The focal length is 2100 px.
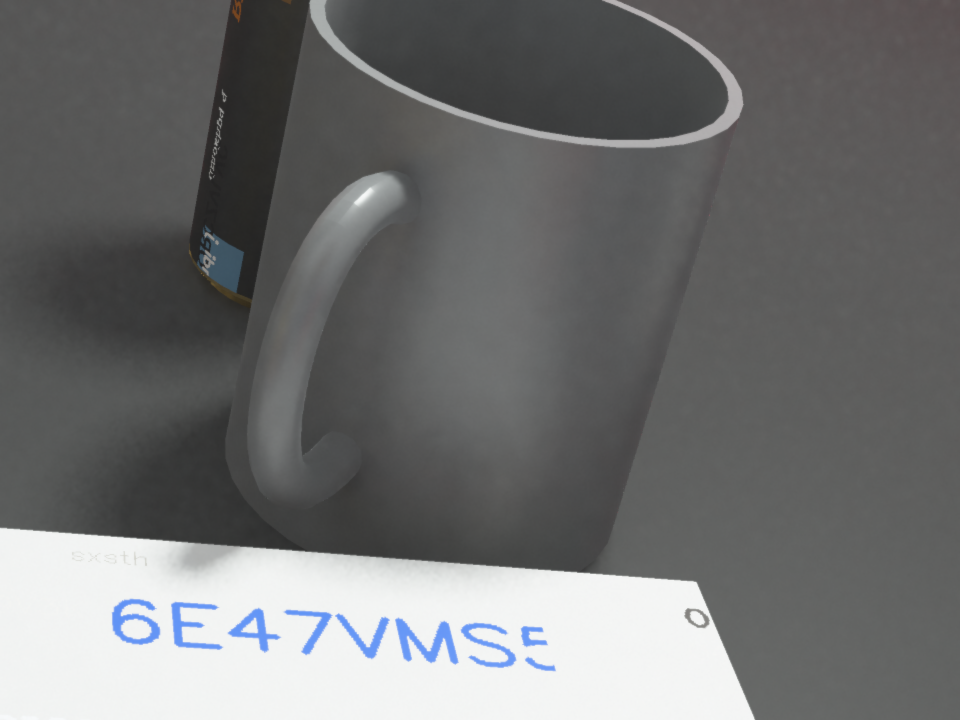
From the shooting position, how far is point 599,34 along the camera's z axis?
460 millimetres

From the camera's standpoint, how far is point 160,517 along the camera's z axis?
1.429 ft

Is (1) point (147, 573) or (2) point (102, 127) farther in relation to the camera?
(2) point (102, 127)

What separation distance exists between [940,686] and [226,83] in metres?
0.21

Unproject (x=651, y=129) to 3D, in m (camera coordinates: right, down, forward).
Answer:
(0.037, -0.050, 0.458)

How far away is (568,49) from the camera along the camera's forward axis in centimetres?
46.4

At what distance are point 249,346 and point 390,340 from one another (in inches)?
1.88

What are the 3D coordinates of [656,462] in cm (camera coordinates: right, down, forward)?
(4.2, 2.4, 49.9)

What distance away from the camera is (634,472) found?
49.3 centimetres

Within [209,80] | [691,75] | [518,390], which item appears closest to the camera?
[518,390]

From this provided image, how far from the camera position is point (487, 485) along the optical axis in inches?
16.60

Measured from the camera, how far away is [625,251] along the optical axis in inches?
15.83

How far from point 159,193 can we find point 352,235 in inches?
7.86

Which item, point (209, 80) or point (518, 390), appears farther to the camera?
point (209, 80)

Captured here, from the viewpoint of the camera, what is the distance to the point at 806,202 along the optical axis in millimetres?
656

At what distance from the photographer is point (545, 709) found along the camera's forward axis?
368 mm

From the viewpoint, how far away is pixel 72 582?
14.54 inches

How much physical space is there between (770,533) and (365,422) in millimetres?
114

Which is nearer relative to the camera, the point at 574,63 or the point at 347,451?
the point at 347,451

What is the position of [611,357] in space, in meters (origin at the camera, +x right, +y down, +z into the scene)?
(0.026, -0.001, 0.417)

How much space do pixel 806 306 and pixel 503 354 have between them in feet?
0.67

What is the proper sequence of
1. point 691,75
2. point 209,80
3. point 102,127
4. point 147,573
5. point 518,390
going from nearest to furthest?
point 147,573 < point 518,390 < point 691,75 < point 102,127 < point 209,80

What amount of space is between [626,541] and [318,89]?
128 mm
